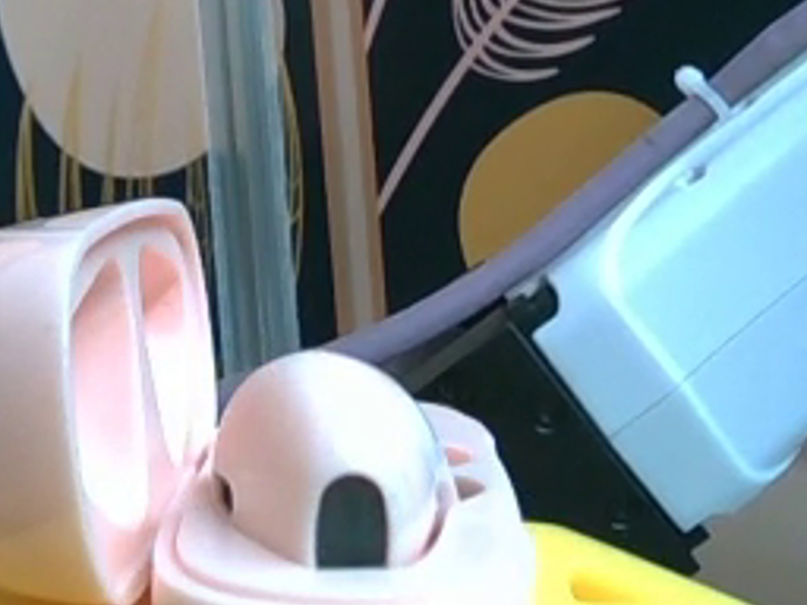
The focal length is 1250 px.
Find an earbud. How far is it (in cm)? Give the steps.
Position in the image: (329, 471)
Opposite edges: (212, 460), (446, 460)
Span in pixels = 446 - 212 = 234 px
Actual span ≈ 1.3 cm
Depth = focal length × actual span / span in pixels = 1250 × 1.3 / 234 = 6.9 cm
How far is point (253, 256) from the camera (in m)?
0.92
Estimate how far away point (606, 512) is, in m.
0.23
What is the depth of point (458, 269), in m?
0.85
